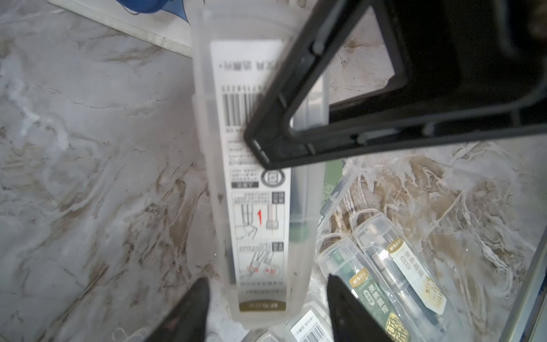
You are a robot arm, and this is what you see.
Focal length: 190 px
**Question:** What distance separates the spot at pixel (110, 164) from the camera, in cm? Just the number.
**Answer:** 20.2

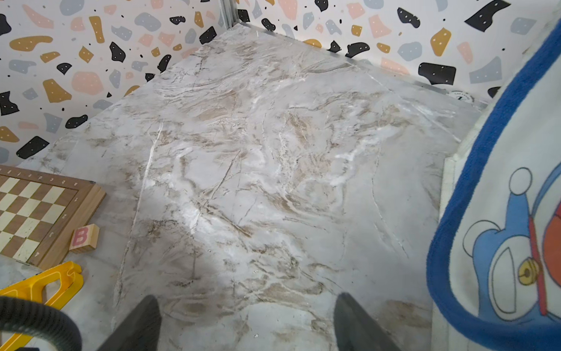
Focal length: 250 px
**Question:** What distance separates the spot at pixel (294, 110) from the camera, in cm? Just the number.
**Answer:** 44.8

